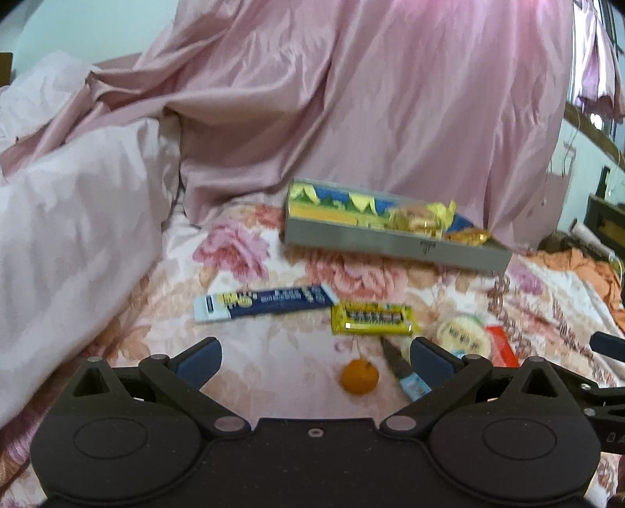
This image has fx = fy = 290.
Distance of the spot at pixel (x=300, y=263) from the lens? 39.1 centimetres
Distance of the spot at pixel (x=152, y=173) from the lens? 30.4 centimetres
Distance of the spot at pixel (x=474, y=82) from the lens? 50.0 centimetres
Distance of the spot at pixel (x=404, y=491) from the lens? 3.9 centimetres
